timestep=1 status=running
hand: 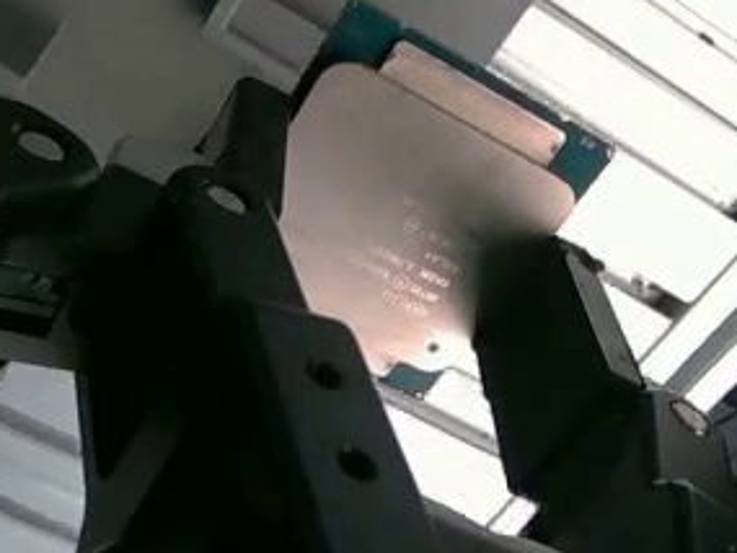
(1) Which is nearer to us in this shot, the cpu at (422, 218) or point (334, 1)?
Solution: The cpu at (422, 218).
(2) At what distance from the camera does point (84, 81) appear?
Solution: About 11.4 in.
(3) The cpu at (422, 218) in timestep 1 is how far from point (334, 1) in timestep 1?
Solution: About 5.9 in.
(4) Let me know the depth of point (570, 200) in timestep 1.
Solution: About 5.8 in.
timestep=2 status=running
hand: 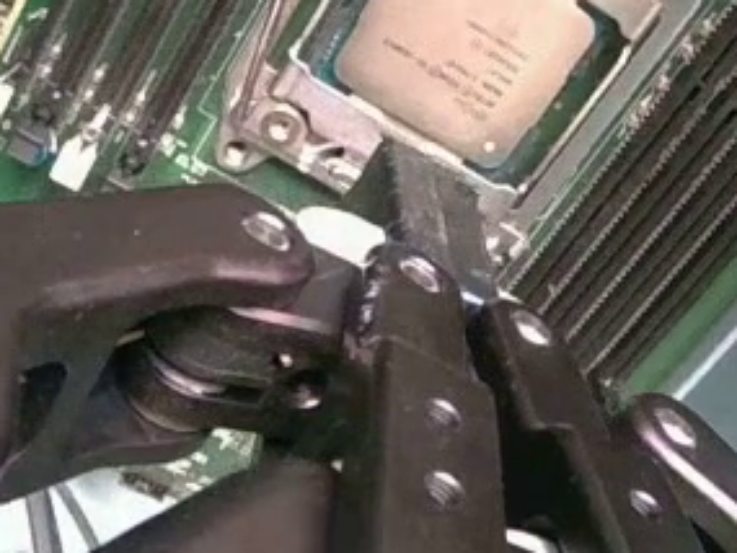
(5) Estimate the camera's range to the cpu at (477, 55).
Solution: About 8.4 in.
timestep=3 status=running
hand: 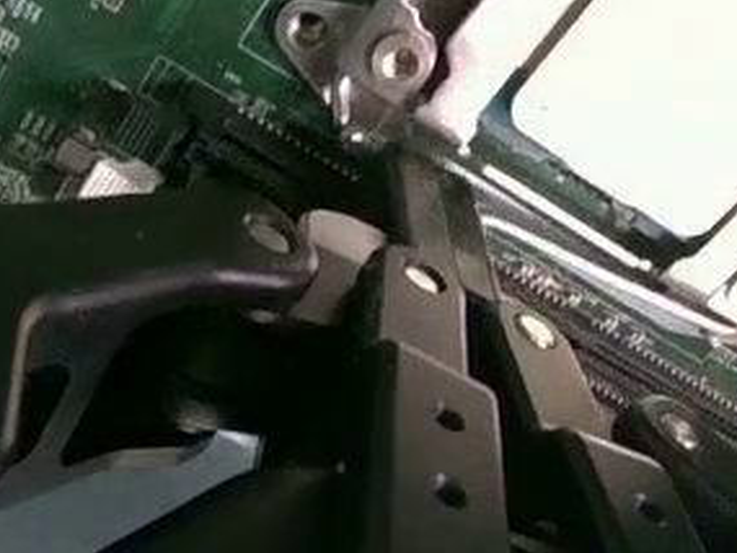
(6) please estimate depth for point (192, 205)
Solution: About 4.3 in.
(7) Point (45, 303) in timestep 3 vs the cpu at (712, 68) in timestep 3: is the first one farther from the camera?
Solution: Nope.
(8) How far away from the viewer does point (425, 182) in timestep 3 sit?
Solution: About 5.8 in.
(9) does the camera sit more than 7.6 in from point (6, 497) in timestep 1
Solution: Yep.
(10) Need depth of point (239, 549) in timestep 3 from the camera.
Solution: About 3.0 in.
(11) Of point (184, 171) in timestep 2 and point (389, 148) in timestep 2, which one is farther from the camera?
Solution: Point (184, 171) in timestep 2.
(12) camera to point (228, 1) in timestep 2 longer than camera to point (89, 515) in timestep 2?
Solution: Nope.
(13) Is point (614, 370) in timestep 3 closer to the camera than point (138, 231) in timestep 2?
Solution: Nope.
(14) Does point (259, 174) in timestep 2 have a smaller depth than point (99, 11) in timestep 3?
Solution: Nope.
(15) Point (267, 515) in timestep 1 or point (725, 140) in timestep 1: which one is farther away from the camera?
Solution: Point (725, 140) in timestep 1.
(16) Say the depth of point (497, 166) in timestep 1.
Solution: About 5.6 in.
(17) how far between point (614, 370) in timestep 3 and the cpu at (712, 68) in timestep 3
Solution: About 2.3 in.
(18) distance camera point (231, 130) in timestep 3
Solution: About 5.9 in.
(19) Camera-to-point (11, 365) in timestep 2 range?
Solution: About 3.0 in.
